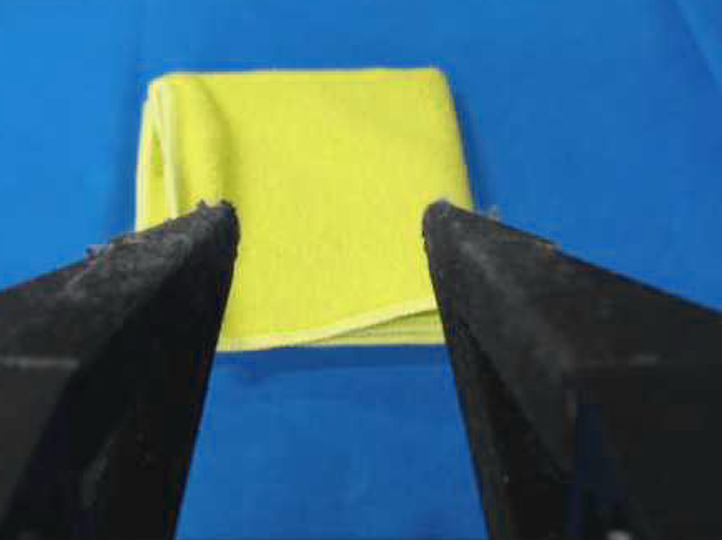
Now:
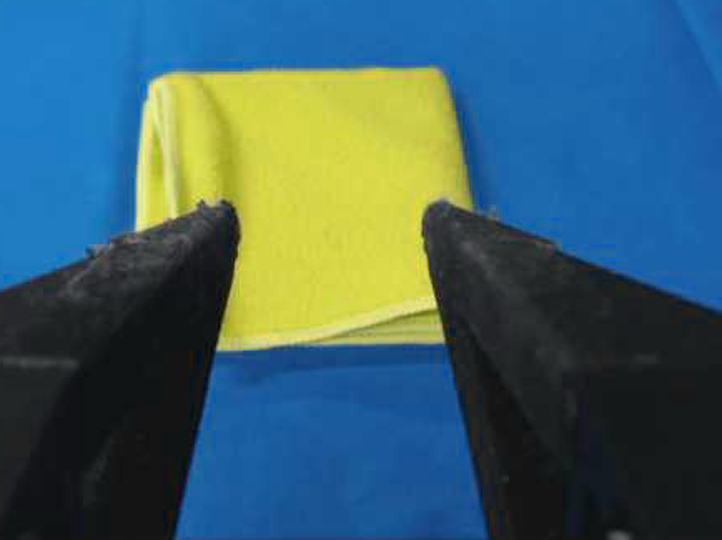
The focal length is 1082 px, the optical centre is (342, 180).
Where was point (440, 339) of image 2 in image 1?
[440, 340]
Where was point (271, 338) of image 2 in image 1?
[271, 338]
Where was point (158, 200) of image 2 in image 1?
[158, 200]
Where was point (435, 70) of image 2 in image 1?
[434, 70]
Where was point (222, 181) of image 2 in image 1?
[222, 182]
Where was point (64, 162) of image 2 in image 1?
[64, 162]
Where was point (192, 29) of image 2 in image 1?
[192, 29]
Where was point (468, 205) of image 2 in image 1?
[468, 205]
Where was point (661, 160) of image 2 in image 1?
[660, 160]
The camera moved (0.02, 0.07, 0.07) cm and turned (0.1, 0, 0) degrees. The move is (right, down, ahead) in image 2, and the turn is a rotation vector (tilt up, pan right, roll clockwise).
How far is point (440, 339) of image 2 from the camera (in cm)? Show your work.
Same point in image 1: (440, 340)
Lens distortion: small
Without the rotation = (440, 340) rotated by (-0.1, 0, 0) degrees = (440, 342)
Disparity in y = 342 - 339 = 3 px, too small to triangulate
Estimated depth: about 42.0 cm
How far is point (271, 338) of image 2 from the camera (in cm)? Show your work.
Same point in image 1: (271, 338)
Lens distortion: small
Without the rotation = (271, 338) rotated by (-0.1, 0, 0) degrees = (271, 340)
Disparity in y = 340 - 338 = 2 px, too small to triangulate
Estimated depth: about 41.4 cm
